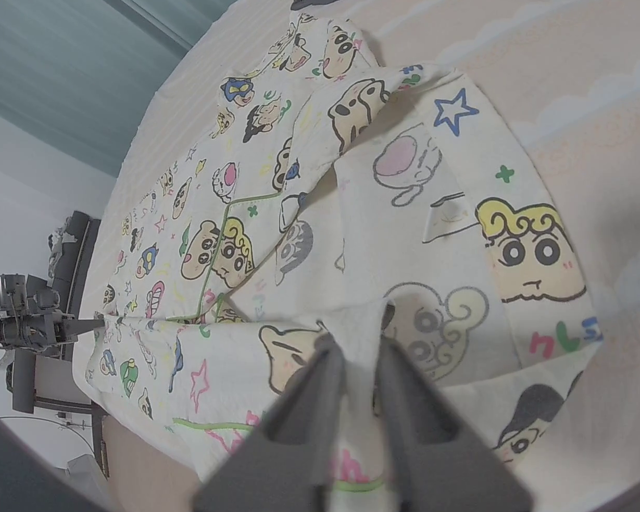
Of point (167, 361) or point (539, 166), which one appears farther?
point (167, 361)

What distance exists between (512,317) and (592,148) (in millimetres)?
77

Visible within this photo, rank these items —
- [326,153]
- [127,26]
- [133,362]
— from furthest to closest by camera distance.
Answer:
[127,26] > [133,362] > [326,153]

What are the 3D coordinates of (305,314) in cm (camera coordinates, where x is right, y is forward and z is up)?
(-0.8, 14.0, -3.0)

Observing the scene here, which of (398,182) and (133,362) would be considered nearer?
(398,182)

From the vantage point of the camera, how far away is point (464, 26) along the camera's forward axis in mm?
119

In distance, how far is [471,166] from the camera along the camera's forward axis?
0.332ft

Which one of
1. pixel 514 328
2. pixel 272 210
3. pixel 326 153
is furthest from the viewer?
pixel 272 210

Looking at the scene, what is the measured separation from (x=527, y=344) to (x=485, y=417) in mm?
28

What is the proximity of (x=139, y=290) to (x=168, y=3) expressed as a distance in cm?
158.7

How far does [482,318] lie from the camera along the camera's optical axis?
88 millimetres

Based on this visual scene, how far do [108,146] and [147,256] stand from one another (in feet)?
7.315

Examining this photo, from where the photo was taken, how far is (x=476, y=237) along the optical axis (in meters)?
0.095

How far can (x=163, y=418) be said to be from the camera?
19.6cm

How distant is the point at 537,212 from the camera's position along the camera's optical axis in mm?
80

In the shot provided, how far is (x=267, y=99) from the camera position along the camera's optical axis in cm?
23.6

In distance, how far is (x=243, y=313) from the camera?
0.179 m

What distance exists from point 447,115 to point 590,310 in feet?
0.343

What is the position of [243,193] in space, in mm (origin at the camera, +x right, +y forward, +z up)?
(-63, 217, 50)

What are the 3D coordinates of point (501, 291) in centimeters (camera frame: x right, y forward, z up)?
(6.4, 8.5, -1.5)

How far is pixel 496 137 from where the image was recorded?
0.309 feet

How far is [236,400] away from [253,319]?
54 mm

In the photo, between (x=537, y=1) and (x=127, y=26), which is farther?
(x=127, y=26)
